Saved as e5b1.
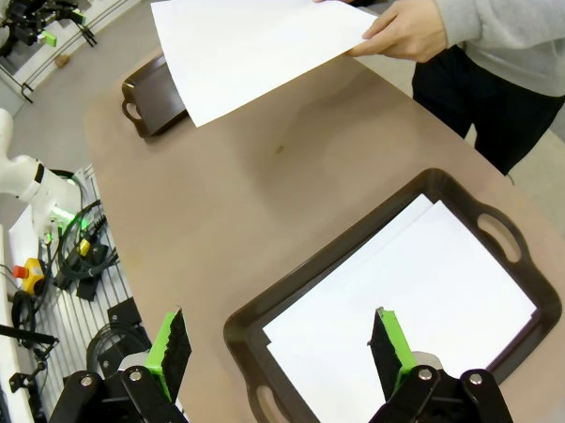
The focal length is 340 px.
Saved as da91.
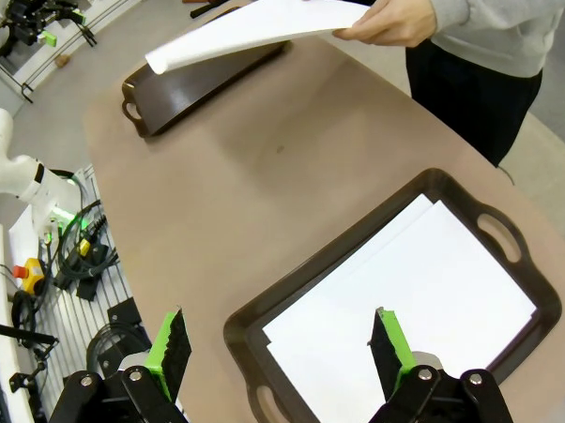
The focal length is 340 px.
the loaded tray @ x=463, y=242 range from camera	42.0 centimeters
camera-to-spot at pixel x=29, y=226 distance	93.9 centimeters
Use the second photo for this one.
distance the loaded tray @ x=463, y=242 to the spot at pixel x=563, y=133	148.1 centimeters
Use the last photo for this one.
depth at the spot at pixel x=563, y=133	123.5 centimeters
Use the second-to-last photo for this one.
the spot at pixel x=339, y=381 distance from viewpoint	39.1 centimeters
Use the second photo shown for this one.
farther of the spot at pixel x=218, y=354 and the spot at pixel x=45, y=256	the spot at pixel x=45, y=256
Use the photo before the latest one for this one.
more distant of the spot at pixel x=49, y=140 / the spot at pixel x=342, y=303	the spot at pixel x=49, y=140
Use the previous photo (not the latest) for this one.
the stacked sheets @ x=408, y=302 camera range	41.0 centimeters
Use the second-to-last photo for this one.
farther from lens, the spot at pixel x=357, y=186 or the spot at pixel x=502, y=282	the spot at pixel x=357, y=186
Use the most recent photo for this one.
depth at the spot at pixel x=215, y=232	54.3 centimeters
